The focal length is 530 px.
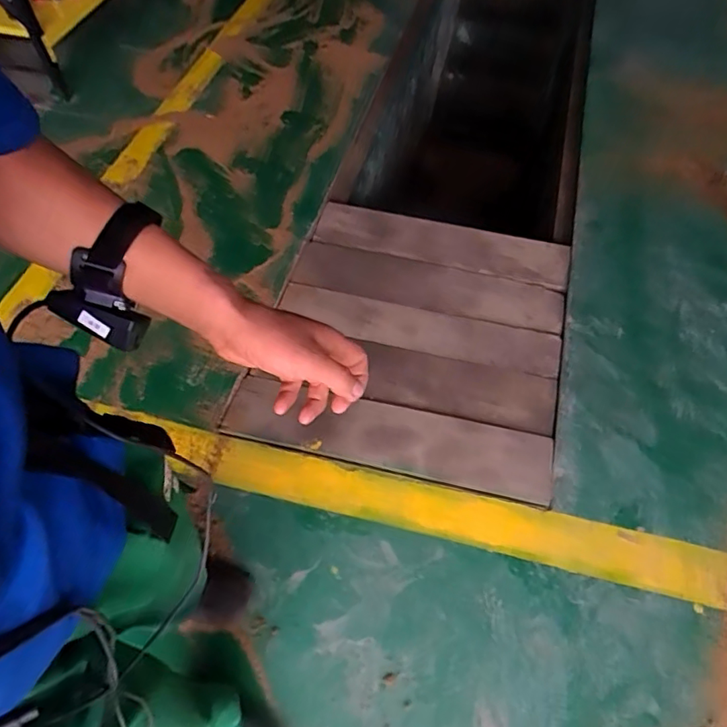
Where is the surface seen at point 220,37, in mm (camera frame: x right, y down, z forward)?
(-603, -1384, 2267)

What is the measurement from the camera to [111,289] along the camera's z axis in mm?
402

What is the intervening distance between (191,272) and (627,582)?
1.23 meters

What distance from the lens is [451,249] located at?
171.0cm

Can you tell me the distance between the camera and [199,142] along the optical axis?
6.351ft

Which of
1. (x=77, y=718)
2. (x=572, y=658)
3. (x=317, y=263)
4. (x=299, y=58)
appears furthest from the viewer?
(x=299, y=58)

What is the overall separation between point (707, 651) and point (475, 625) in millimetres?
494

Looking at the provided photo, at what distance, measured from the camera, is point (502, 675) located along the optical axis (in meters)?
1.11

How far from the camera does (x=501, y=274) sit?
5.427ft

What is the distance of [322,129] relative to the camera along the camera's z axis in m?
1.95

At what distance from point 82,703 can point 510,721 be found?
2.892 feet

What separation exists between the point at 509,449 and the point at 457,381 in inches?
9.43

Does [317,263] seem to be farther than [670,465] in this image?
Yes

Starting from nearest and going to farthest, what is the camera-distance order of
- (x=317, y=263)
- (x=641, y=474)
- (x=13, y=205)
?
(x=13, y=205) < (x=641, y=474) < (x=317, y=263)

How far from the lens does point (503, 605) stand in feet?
3.86

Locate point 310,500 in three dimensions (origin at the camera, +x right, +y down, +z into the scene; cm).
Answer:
(-13.0, 34.0, 132.3)

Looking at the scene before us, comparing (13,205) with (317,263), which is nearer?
(13,205)

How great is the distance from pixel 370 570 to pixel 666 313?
1141 mm

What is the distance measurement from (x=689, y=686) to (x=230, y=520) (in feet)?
3.48

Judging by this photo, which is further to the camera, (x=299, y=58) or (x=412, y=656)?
(x=299, y=58)

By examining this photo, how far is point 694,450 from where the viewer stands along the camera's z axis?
4.483ft

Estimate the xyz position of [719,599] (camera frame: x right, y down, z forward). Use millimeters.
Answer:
(803, 531, 1174)

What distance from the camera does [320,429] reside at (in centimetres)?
139.8
